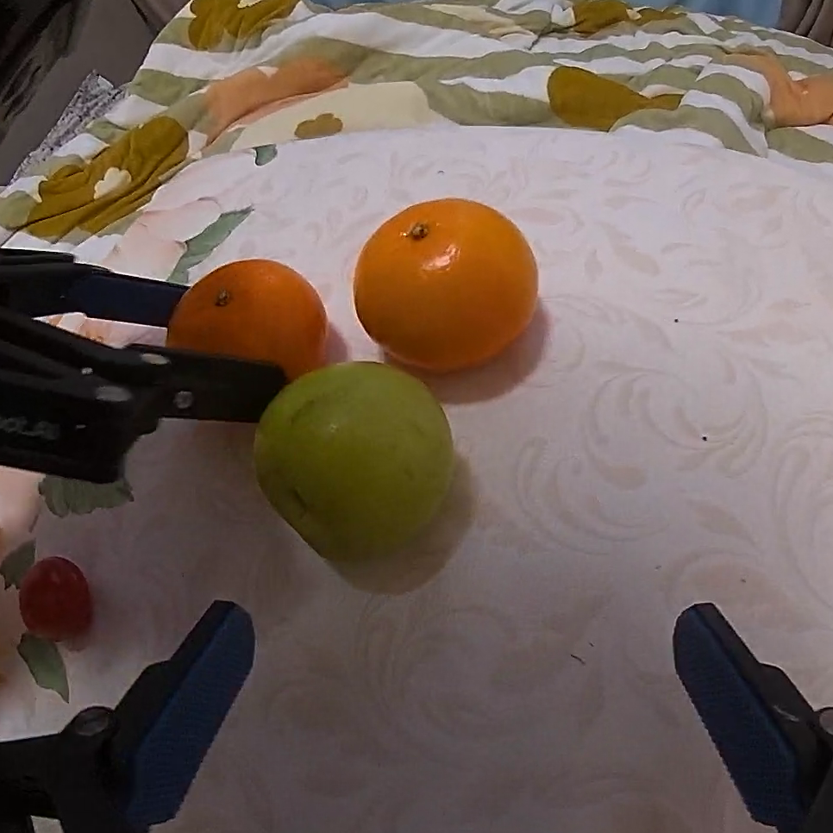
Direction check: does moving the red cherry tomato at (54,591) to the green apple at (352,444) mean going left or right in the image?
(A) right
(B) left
A
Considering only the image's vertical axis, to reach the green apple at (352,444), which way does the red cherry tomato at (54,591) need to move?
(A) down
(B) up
B
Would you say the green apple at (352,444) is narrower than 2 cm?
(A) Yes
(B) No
B
